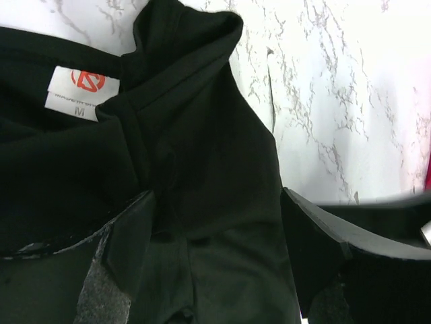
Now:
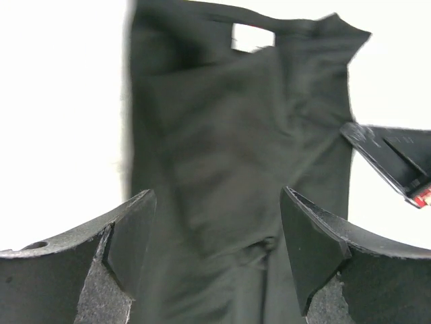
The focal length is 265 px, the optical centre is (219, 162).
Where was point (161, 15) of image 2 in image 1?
out of view
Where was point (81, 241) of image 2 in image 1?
on the gripper
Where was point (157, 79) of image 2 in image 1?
out of view
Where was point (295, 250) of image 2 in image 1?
on the gripper
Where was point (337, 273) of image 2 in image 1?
on the gripper
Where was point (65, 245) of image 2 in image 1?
on the gripper
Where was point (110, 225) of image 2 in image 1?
on the gripper
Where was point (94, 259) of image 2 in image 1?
on the gripper
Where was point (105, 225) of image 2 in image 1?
on the gripper
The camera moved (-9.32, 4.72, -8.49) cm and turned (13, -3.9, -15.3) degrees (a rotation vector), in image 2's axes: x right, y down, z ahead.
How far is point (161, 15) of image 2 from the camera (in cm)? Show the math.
Same point in image 1: out of view, so can't triangulate
Depth by eye ≈ 18.9 cm
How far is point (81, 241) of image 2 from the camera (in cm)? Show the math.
Same point in image 1: it moves with the camera, so can't triangulate
Depth by eye ≈ 7.7 cm
